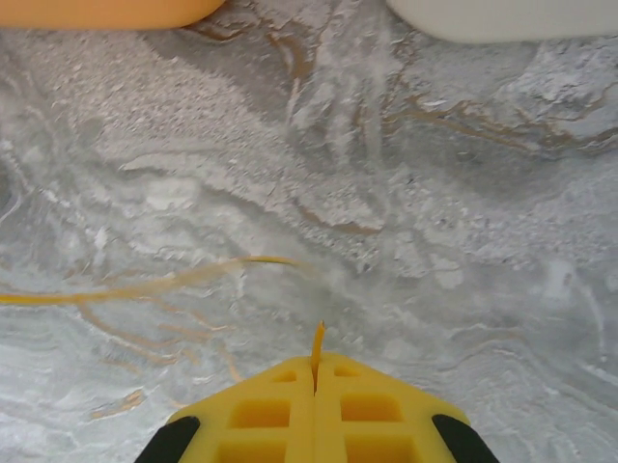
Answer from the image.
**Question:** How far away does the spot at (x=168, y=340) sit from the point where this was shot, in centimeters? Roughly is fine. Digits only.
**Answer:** 16

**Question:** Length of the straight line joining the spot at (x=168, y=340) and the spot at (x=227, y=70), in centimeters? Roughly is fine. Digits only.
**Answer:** 12

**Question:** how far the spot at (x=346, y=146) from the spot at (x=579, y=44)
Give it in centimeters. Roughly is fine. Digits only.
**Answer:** 12

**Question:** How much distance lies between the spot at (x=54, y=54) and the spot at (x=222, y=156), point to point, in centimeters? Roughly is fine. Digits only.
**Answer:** 10

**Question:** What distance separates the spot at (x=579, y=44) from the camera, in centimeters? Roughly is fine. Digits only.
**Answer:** 17

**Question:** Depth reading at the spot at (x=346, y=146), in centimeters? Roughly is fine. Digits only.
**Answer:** 17

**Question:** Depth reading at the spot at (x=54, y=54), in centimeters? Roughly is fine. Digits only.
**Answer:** 18

